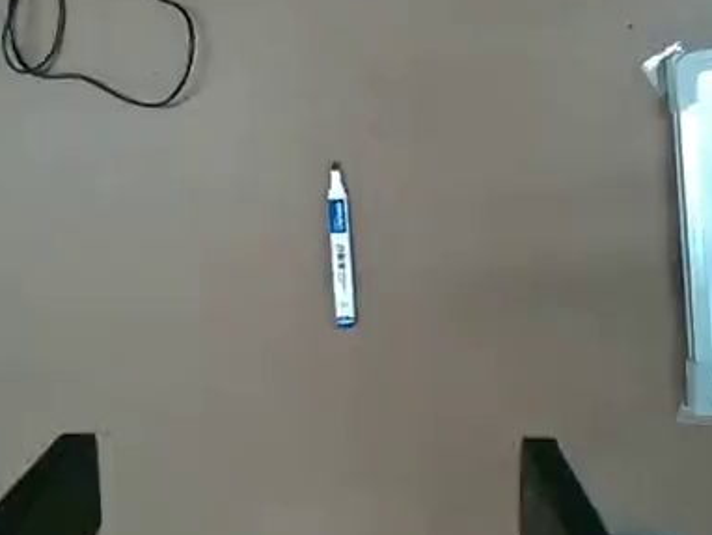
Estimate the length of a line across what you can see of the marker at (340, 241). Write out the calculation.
True size ~ 13.4 cm
Edge pixels: (334, 164), (347, 326)
Size in the image = sqrt((347 - 334)**2 + (326 - 164)**2) = 163 px
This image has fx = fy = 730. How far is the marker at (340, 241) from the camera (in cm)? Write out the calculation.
Distance from the camera = focal length * true size / size in the image = 730 * 13.4 / 163 = 60.0 cm
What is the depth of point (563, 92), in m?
0.585
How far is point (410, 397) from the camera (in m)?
0.613
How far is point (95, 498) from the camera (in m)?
0.141
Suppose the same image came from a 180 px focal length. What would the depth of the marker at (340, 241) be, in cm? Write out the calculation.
Distance from the camera = focal length * true size / size in the image = 180 * 13.4 / 163 = 14.8 cm
